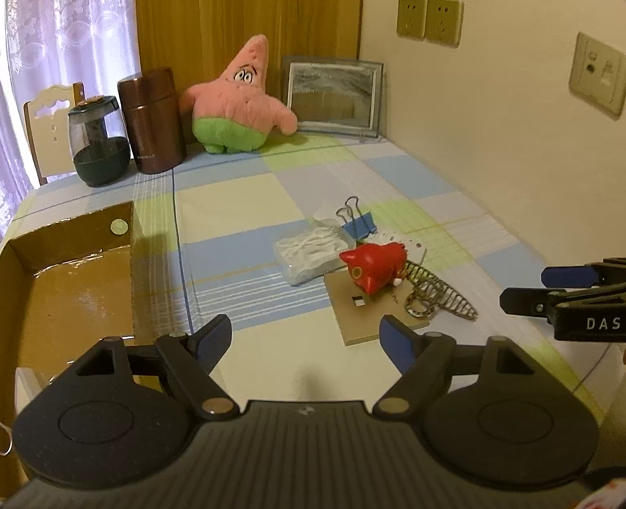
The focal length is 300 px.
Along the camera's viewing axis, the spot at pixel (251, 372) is 0.245 meters out.
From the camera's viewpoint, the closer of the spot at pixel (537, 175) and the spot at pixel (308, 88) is the spot at pixel (537, 175).
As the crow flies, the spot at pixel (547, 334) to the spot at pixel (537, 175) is 0.223 meters.
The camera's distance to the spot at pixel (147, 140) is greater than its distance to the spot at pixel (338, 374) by 0.216 meters.
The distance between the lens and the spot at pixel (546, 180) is 0.321 meters.
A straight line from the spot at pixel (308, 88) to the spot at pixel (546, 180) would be 0.496 meters long.
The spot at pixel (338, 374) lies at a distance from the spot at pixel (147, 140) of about 0.499 meters.
